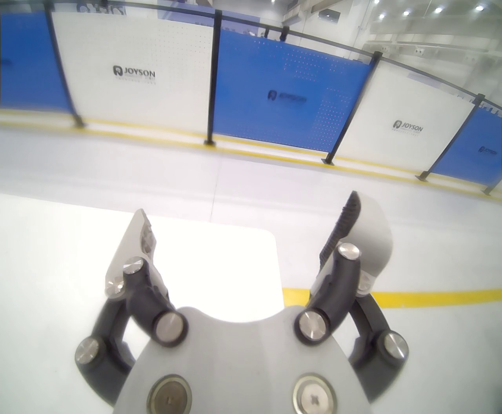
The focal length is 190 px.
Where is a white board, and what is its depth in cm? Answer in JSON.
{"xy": [95, 43], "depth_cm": 152.7}
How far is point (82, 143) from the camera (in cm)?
170.2
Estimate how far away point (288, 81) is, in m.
1.749
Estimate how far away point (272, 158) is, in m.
2.036
